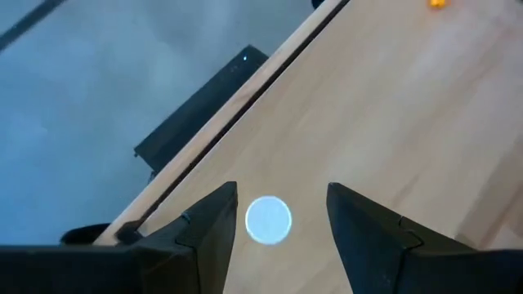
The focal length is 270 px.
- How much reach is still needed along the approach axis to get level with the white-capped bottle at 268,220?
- 3.1 centimetres
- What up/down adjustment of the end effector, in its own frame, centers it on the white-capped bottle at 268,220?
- down: 3.3 centimetres
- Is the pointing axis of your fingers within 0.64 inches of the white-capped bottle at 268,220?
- no
